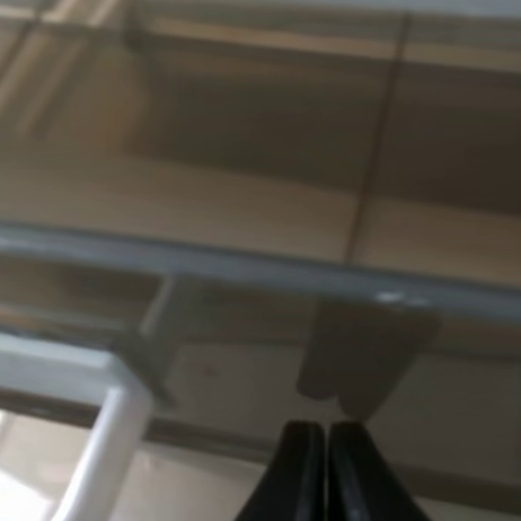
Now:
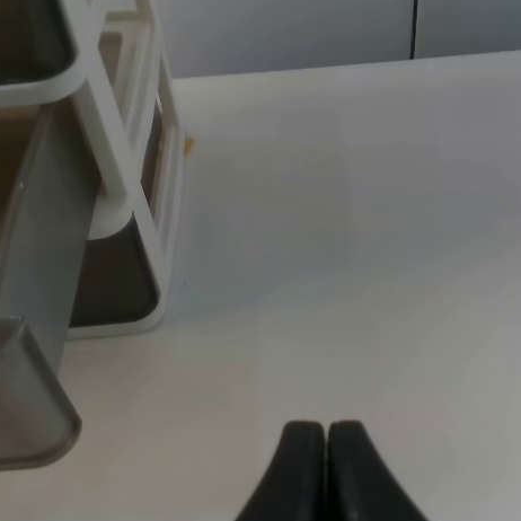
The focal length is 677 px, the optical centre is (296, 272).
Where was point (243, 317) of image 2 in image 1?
out of view
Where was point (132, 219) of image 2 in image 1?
out of view
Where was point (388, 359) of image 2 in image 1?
out of view
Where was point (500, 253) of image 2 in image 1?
out of view
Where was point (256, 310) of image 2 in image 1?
out of view
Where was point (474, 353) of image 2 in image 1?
out of view
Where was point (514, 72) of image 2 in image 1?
out of view
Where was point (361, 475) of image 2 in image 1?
on the gripper
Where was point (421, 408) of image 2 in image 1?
out of view
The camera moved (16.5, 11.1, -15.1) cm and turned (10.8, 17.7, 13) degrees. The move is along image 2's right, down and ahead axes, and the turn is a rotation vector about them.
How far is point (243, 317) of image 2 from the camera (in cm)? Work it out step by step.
Same point in image 1: out of view, so can't triangulate
Estimated depth ≈ 46.7 cm
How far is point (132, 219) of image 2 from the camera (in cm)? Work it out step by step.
Same point in image 1: out of view, so can't triangulate
Estimated depth ≈ 40.1 cm
